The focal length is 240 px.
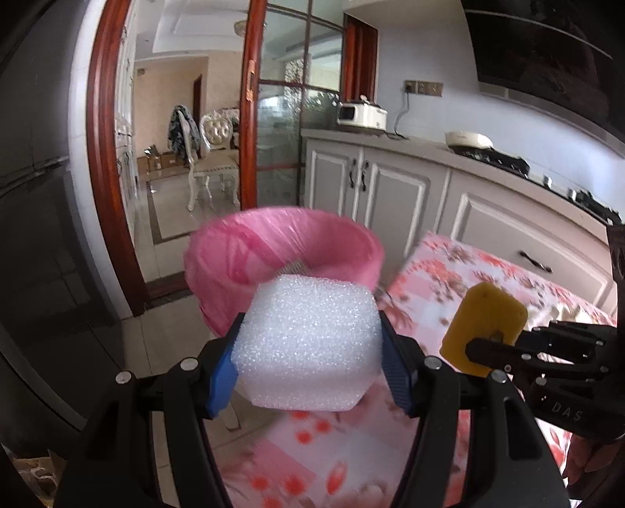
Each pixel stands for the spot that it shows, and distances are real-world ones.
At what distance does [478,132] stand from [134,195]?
127.15 inches

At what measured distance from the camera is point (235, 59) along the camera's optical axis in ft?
10.96

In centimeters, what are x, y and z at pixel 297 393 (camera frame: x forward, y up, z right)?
(10.1, -6.4, -0.7)

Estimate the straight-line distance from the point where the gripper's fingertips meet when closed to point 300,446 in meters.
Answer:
0.13

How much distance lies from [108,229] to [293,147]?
42.95 inches

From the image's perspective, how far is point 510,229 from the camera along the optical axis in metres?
0.53

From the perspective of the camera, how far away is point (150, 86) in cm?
312.6

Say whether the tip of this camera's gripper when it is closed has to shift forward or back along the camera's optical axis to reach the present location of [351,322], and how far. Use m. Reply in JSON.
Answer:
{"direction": "back", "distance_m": 0.027}

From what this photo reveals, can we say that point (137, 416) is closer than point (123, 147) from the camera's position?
Yes

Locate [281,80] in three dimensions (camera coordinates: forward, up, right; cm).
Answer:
(104.9, 96.0, -16.6)

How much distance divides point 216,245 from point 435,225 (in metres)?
0.71

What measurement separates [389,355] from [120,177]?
5.927 feet

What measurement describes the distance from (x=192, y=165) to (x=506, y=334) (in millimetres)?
2507

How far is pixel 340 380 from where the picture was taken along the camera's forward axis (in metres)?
0.09

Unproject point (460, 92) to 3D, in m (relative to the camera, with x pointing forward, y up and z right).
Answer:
(0.871, 0.876, 0.790)

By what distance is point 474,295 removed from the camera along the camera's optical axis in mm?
140

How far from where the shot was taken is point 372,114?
106.7 centimetres

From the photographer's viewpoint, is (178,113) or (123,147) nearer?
(123,147)

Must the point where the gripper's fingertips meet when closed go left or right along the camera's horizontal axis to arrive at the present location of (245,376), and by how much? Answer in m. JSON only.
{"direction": "left", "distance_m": 0.028}

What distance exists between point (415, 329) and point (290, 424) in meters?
0.19

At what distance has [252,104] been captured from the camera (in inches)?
38.69

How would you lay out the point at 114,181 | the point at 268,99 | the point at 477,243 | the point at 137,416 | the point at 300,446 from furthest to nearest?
the point at 268,99, the point at 114,181, the point at 477,243, the point at 300,446, the point at 137,416

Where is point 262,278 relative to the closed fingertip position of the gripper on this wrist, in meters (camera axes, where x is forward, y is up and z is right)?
(0.300, -0.004, -0.089)

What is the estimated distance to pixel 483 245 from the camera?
0.62 metres

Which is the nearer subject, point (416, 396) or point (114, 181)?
point (416, 396)

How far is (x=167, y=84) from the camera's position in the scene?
3.37 m

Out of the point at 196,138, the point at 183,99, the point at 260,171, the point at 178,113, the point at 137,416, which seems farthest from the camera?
the point at 183,99
